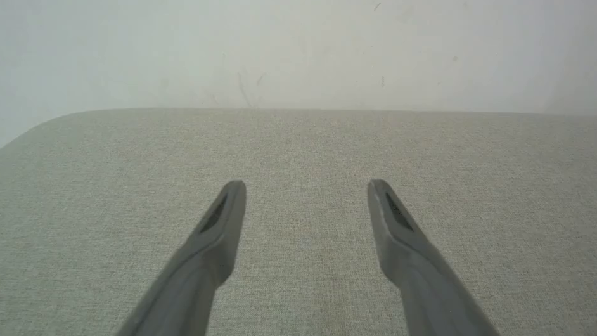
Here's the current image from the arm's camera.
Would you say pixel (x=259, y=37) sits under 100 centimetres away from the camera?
yes
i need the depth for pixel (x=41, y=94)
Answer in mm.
641 millimetres
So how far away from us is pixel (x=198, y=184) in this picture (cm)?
30.4 centimetres
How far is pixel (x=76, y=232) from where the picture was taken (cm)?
26.1 centimetres
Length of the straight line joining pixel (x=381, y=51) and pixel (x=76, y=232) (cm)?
50.9 centimetres
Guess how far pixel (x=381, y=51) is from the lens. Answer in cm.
54.7 centimetres
